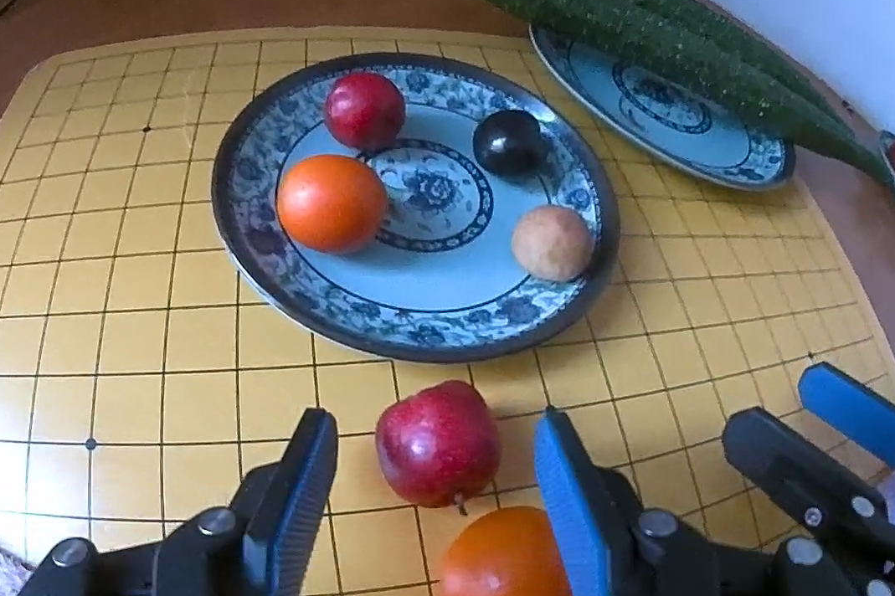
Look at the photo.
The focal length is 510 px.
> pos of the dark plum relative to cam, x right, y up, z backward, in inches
[1.1, 2.1, -7.2]
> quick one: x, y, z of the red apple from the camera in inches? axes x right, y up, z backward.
[0.1, -1.4, -4.5]
